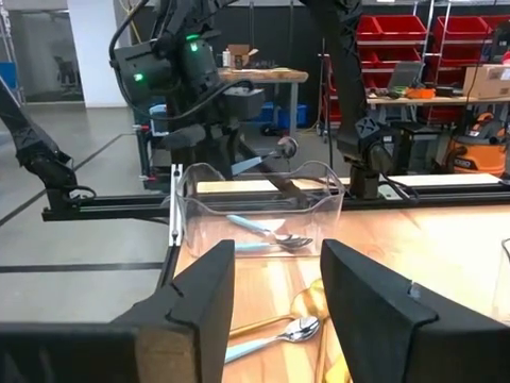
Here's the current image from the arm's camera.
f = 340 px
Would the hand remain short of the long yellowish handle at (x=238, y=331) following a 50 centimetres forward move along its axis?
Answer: No
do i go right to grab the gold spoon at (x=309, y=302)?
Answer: Yes
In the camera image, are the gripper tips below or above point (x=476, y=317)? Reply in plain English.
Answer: The gripper tips appear above point (x=476, y=317) in the camera image.
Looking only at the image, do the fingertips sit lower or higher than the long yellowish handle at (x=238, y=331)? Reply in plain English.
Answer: The fingertips are higher in the image.
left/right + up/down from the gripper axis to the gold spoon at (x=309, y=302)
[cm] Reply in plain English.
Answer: It's 6.7 centimetres right and 21.0 centimetres down.
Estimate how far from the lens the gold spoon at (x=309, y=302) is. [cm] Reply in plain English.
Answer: Looks like 40.7 centimetres.
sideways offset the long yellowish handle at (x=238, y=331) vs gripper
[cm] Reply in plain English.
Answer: Roughly 1.8 centimetres left.
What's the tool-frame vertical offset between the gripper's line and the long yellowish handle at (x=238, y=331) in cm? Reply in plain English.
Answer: Jog 22.9 centimetres down.
